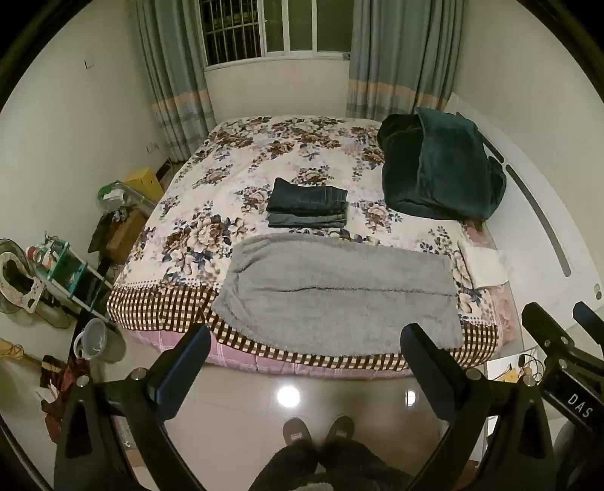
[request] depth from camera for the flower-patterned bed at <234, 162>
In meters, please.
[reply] 1.29 m
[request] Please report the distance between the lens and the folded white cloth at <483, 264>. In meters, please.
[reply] 0.84 m
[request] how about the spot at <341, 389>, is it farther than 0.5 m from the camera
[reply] yes
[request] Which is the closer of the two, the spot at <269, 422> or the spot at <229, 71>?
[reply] the spot at <269, 422>
